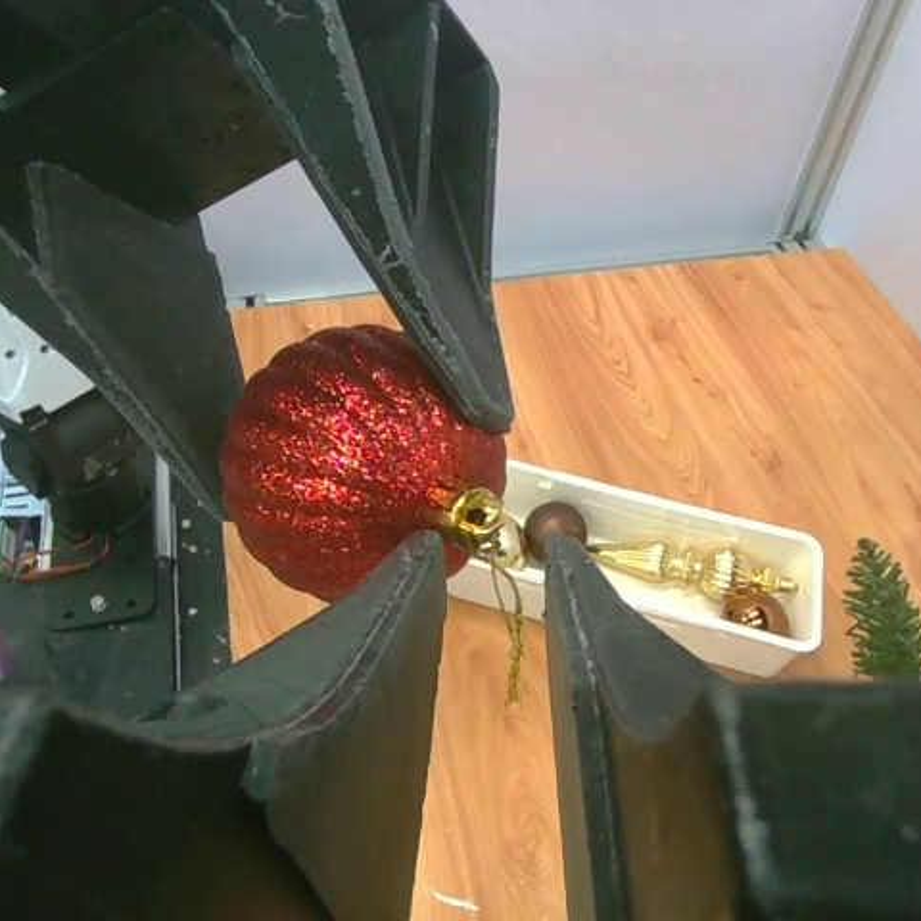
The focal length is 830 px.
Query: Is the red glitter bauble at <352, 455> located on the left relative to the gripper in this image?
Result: Yes
